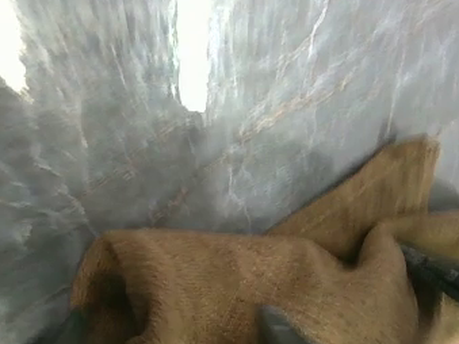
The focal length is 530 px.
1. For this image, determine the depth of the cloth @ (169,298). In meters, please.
0.142
